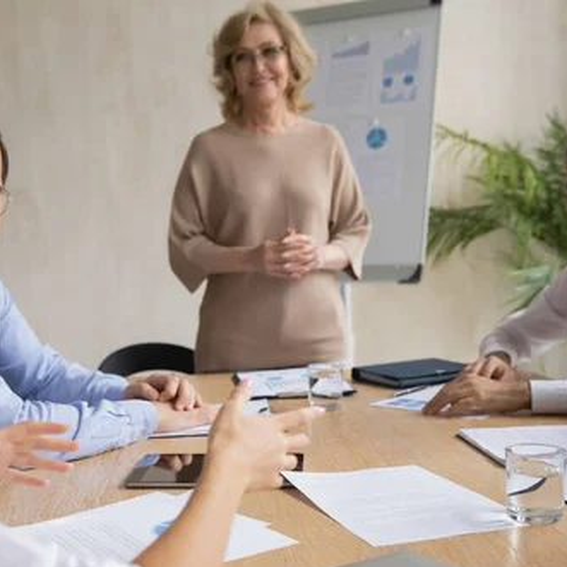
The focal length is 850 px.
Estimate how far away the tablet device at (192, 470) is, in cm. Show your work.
Edges: (130, 472), (303, 469)
True span parallel to the image plane ≈ 30.0 cm
Span in the image = √((303 − 130)² + (472 − 469)²) = 173 px
Distance from the camera = focal length × true span ÷ span in the image = 850 × 30.0 ÷ 173 = 147.4 cm
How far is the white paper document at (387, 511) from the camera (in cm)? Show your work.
Edges: (284, 473), (517, 526)
True span parallel to the image plane ≈ 35.7 cm
Span in the image = √((517 − 284)² + (526 − 473)²) = 239 px
Distance from the camera = focal length × true span ÷ span in the image = 850 × 35.7 ÷ 239 = 127.0 cm
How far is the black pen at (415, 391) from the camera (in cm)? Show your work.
Edges: (394, 395), (437, 386)
True span parallel to the image plane ≈ 11.4 cm
Span in the image = √((437 − 394)² + (395 − 386)²) = 44 px
Distance from the camera = focal length × true span ÷ span in the image = 850 × 11.4 ÷ 44 = 220.2 cm
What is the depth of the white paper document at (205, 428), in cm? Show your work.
Edges: (150, 437), (266, 399)
True span parallel to the image plane ≈ 25.9 cm
Span in the image = √((266 − 150)² + (437 − 399)²) = 122 px
Distance from the camera = focal length × true span ÷ span in the image = 850 × 25.9 ÷ 122 = 180.5 cm
